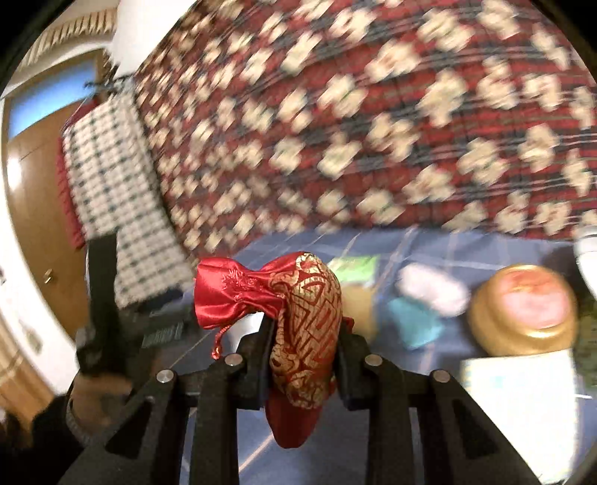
- closest to lens, the teal cloth at pixel (x=414, y=325) or point (x=371, y=266): the teal cloth at pixel (x=414, y=325)
- closest to lens, the blue plaid sheet at pixel (x=336, y=448) or the checked cloth at pixel (x=112, y=179): the blue plaid sheet
- closest to lens, point (x=316, y=362) or point (x=250, y=306): point (x=316, y=362)
